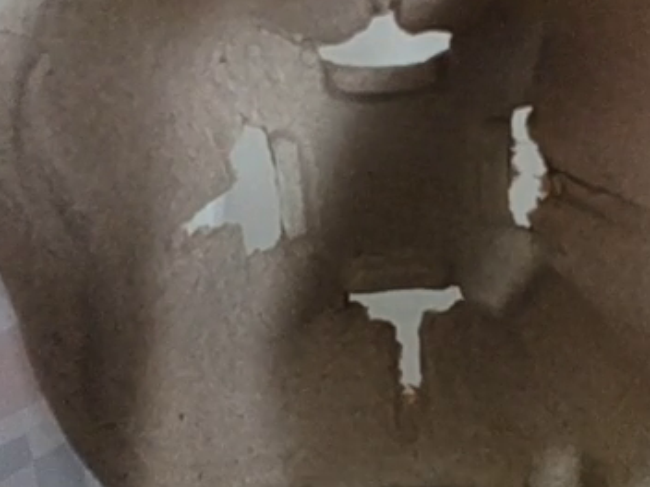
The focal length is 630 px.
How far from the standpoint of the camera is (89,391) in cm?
8.2

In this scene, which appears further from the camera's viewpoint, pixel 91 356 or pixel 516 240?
pixel 516 240

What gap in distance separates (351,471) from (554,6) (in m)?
0.074

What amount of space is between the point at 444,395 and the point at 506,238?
32 millimetres

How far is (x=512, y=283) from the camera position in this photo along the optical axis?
11.3cm

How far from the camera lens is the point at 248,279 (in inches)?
4.36

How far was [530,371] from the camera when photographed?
10.1 cm

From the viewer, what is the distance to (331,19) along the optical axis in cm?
9.0

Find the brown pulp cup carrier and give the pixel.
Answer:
(390, 194)

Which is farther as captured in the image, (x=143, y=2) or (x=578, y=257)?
(x=578, y=257)

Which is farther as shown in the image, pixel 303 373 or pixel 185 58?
pixel 303 373

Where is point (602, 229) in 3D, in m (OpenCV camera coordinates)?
(0.041, -0.002, 0.086)

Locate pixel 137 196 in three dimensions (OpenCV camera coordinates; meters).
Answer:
(-0.026, -0.006, 0.085)

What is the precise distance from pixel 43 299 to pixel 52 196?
14 millimetres

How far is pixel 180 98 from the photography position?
0.291ft

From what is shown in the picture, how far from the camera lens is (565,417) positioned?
0.092 metres

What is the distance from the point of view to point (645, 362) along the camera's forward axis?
0.081m

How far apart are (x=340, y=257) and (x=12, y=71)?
0.228ft
